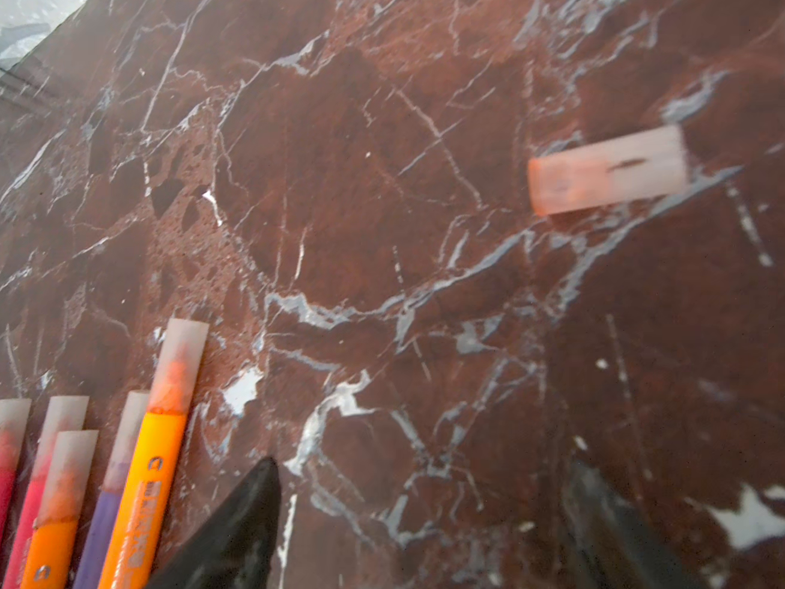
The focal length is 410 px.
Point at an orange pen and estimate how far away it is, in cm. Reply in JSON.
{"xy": [129, 559], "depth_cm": 15.1}
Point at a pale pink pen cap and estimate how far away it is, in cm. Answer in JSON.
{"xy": [137, 398], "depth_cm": 17.0}
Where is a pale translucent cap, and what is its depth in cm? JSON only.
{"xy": [9, 411], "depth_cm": 23.2}
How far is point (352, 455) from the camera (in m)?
0.129
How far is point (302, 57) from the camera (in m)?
0.203
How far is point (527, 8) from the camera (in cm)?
14.3
